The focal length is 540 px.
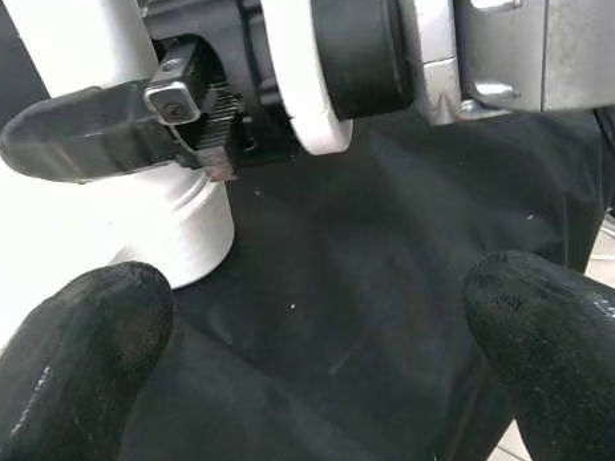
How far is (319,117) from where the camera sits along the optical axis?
13.5 cm

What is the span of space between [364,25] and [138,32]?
0.193 ft

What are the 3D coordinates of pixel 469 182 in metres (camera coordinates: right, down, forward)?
(0.083, -0.024, 0.284)

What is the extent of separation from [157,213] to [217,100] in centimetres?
6.0

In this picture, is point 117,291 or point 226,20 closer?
point 117,291

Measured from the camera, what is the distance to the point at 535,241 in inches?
10.52

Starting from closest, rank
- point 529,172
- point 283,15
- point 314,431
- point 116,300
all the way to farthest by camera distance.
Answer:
point 116,300 → point 283,15 → point 314,431 → point 529,172

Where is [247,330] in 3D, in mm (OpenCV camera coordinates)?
(-25, 41, 223)

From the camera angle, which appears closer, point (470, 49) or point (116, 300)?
point (116, 300)

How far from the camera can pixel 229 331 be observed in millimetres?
223

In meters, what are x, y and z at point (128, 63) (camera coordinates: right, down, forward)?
(-0.047, -0.044, 0.141)

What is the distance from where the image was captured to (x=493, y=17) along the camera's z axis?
12.2 cm

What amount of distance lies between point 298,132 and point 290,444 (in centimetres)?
11.6

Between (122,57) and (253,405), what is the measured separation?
0.429 feet

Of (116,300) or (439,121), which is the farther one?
(439,121)

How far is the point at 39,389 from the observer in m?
0.059

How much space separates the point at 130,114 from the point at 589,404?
11.4 cm

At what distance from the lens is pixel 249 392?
20.6cm

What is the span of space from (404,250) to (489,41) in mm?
133

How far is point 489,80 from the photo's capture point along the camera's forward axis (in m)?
0.133

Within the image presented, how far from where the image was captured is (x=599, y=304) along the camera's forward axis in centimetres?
7.5

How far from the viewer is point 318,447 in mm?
193

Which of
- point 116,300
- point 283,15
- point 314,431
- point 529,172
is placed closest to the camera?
point 116,300
